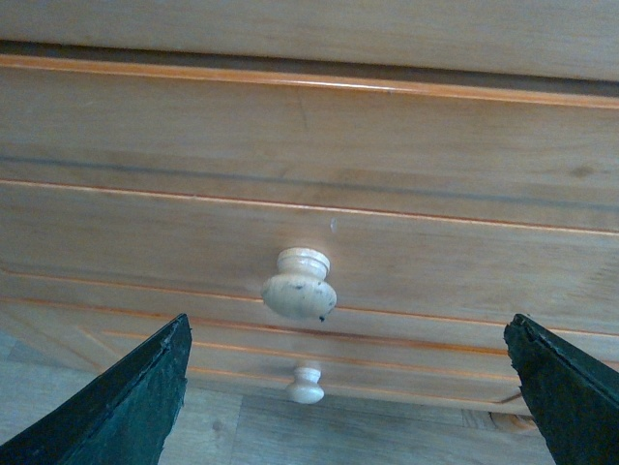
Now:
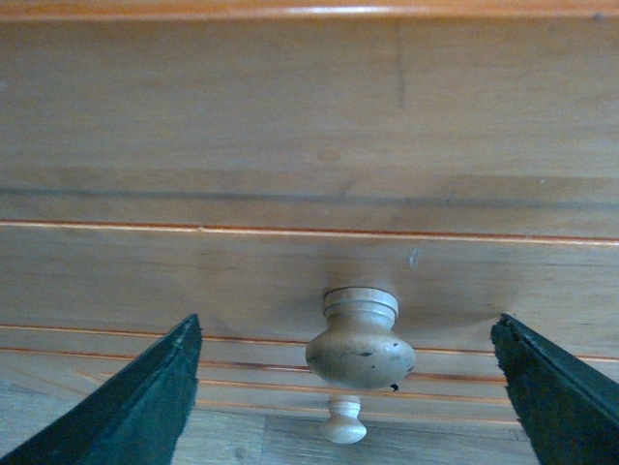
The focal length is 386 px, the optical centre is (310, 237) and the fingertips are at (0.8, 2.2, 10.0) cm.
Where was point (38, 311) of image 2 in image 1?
[67, 261]
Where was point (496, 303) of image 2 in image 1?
[398, 266]
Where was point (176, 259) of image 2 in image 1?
[176, 218]
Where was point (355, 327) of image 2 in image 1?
[295, 272]
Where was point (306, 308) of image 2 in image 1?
[266, 265]
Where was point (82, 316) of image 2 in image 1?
[101, 267]
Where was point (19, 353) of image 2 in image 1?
[38, 305]
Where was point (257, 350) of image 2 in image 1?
[233, 306]
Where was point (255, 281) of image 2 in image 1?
[230, 239]
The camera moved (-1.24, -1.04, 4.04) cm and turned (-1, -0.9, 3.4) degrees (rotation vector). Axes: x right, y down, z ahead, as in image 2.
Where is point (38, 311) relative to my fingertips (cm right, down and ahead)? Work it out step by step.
In image 1: (67, 261)
Lens distortion: small
With the camera's turn undone = (67, 261) rotated by (1, 0.9, -3.4) degrees = (77, 268)
Parallax in y = 268 - 311 = -43 px
Pixels from centre = 268 - 237 = 31 px
Depth = (focal length * move down - pixels from centre * move ahead) / parallax = (386 * (-1.04) - 31 * 4.04) / (-43) = (-401.44 - 125.24) / (-43) = -526.68 / (-43) = 12.2 cm
Right of the camera = (x - centre x) * depth / focal length = (38 - 310) * 12.2 / 386 = -8.6 cm
Down from the camera = (y - centre y) * depth / focal length = (311 - 237) * 12.2 / 386 = 2.3 cm
Offset = (right, down, depth) - fingertips = (-8.6, 2.3, 12.2) - (0.8, 2.2, 10.0) = (-9.4, 0.1, 2.2) cm
Is that point where the fingertips would close? no
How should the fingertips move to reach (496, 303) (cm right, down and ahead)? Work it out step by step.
In image 1: (398, 266)
Lens distortion: small
With the camera's turn undone = (398, 266) rotated by (1, 0.9, -3.4) degrees = (406, 254)
Parallax in x = 406 - 496 = -90 px
Pixels from centre = 406 - 310 = 96 px
Depth = (focal length * move right - pixels from centre * move ahead) / parallax = (386 * (-1.24) - 96 * 4.04) / (-90) = (-478.64 - 387.84) / (-90) = -866.48 / (-90) = 9.6 cm
Right of the camera = (x - centre x) * depth / focal length = (496 - 310) * 9.6 / 386 = 4.6 cm
Down from the camera = (y - centre y) * depth / focal length = (303 - 237) * 9.6 / 386 = 1.6 cm
Offset = (right, down, depth) - fingertips = (4.6, 1.6, 9.6) - (0.8, 2.2, 10.0) = (3.8, -0.6, -0.4) cm
Is that point where the fingertips would close? maybe
